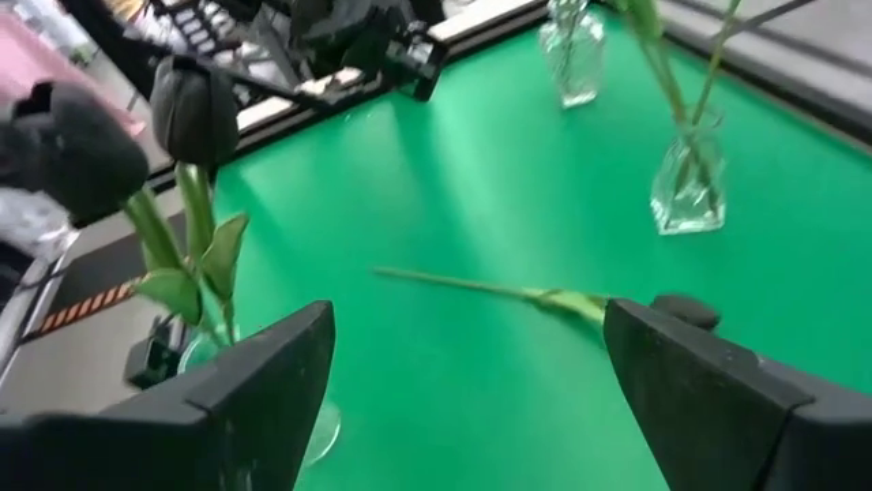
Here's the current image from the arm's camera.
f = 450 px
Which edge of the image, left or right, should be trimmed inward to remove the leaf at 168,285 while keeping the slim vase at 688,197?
Left

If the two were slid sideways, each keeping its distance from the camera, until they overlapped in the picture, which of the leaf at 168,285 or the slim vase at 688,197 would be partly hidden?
The slim vase

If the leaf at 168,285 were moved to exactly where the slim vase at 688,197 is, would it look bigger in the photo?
No

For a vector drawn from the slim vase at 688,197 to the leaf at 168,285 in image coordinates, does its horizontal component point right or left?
Left

